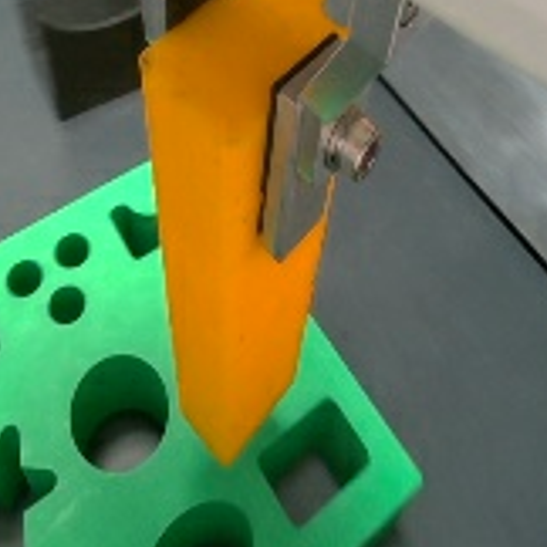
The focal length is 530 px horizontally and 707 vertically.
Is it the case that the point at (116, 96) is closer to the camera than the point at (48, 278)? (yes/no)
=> No.
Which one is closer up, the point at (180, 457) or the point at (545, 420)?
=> point at (180, 457)
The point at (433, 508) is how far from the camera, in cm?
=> 32.7
